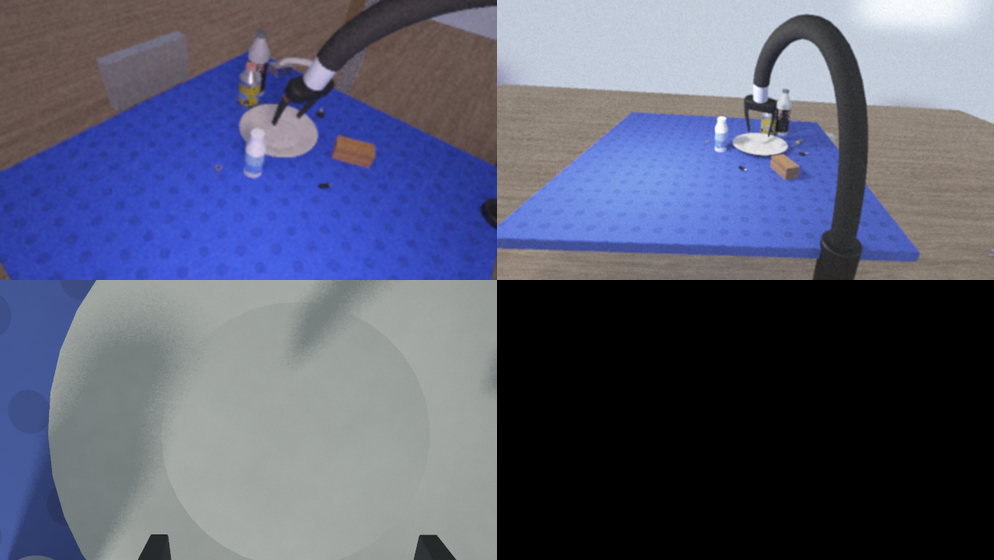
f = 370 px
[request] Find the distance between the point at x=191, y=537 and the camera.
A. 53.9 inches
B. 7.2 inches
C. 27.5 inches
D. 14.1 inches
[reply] B
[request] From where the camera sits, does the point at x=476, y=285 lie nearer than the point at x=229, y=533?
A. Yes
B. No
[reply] A
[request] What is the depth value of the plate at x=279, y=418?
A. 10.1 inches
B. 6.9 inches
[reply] B
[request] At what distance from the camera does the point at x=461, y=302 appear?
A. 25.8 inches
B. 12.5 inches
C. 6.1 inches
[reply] C
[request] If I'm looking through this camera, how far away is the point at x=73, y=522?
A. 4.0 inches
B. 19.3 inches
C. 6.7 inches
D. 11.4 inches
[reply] C
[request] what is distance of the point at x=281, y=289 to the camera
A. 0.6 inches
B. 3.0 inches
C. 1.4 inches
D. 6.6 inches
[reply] D
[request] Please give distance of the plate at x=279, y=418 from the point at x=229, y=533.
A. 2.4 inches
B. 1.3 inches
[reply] A
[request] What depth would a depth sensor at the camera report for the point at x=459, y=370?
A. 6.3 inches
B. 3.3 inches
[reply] A
